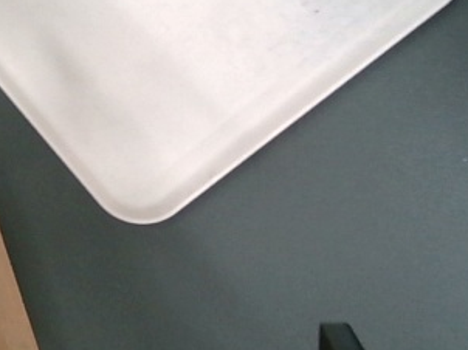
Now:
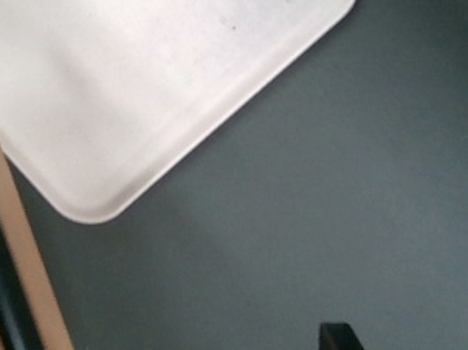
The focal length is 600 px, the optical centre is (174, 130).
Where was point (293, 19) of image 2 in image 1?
[386, 3]
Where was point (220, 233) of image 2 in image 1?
[285, 241]
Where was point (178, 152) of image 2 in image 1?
[244, 149]
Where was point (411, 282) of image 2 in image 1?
out of view
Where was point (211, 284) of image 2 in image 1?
[271, 296]
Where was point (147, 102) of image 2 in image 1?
[212, 92]
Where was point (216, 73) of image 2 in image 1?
[292, 62]
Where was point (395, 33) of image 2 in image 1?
out of view
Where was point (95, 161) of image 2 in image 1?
[148, 155]
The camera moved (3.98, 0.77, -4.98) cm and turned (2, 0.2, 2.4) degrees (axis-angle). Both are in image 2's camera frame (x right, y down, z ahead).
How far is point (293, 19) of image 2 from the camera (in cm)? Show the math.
Same point in image 1: (386, 3)
Lens distortion: small
Corrected for the turn = (386, 3) rotated by (-2, -0.2, -2.4) degrees = (377, 16)
Parallax in x = 377 - 293 = 84 px
Pixels from centre = 377 - 174 = 203 px
Depth = (focal length × move right - pixels from centre × move ahead) / parallax = (600 × 3.98 - 203 × (-4.98)) / 84 = (2388 - (-1010.94)) / 84 = 3398.94 / 84 = 40.5 cm
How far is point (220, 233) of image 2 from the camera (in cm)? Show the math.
Same point in image 1: (285, 241)
Lens distortion: small
Corrected for the turn = (285, 241) rotated by (-2, -0.2, -2.4) degrees = (289, 258)
Parallax in x = 289 - 220 = 69 px
Pixels from centre = 289 - 174 = 115 px
Depth = (focal length × move right - pixels from centre × move ahead) / parallax = (600 × 3.98 - 115 × (-4.98)) / 69 = (2388 - (-572.7)) / 69 = 2960.7 / 69 = 42.9 cm
